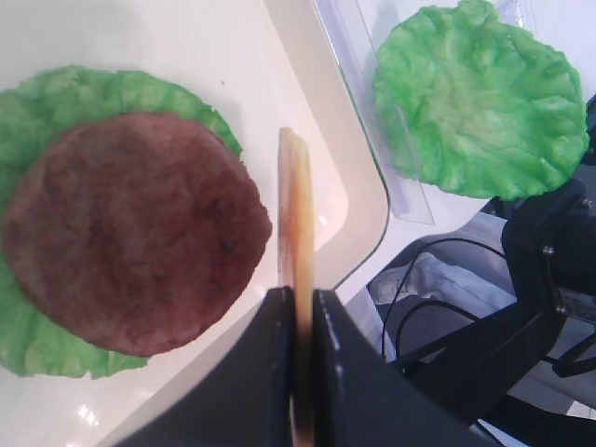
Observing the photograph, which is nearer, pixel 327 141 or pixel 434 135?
pixel 327 141

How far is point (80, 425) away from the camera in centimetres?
20.5

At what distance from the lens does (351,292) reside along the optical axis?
280mm

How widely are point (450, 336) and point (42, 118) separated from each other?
419 millimetres

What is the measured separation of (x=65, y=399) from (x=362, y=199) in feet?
0.568

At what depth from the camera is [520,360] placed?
41.9 centimetres

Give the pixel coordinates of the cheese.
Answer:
(294, 204)

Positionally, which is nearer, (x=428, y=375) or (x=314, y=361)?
(x=314, y=361)

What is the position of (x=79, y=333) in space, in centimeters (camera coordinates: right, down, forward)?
(-7.5, 4.5, 15.8)

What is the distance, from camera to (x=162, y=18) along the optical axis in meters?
0.190

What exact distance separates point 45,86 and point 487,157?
0.217m

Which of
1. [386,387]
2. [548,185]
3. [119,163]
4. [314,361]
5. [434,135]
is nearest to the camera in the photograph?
[386,387]

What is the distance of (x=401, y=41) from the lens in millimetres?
246

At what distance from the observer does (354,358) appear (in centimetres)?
8.3

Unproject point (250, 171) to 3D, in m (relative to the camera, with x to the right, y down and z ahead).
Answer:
(-0.024, -0.016, 0.227)

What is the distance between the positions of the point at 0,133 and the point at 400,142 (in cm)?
18.6

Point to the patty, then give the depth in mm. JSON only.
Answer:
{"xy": [130, 233], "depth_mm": 160}

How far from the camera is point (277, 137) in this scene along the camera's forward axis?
9.08 inches

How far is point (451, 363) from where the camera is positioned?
1.424ft
